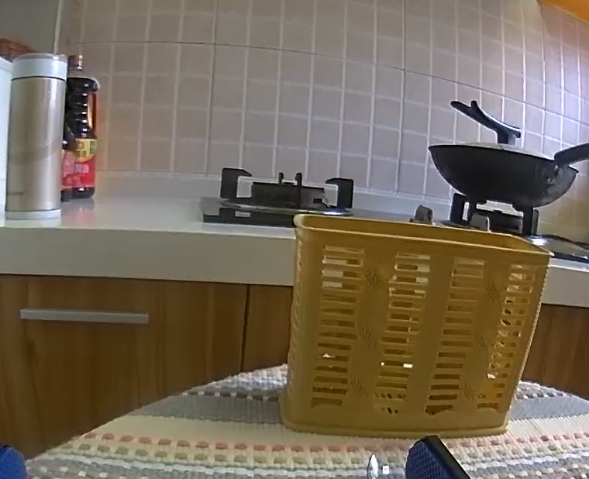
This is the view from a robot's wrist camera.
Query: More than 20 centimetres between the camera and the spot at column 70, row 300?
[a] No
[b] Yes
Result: [b] Yes
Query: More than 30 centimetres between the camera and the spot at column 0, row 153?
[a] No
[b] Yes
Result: [b] Yes
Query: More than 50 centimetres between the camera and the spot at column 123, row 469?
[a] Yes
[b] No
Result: [b] No
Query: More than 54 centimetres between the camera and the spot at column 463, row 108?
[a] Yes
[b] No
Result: [a] Yes
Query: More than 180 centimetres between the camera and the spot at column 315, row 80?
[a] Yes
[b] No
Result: [b] No
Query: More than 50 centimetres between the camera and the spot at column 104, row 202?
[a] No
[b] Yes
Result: [b] Yes
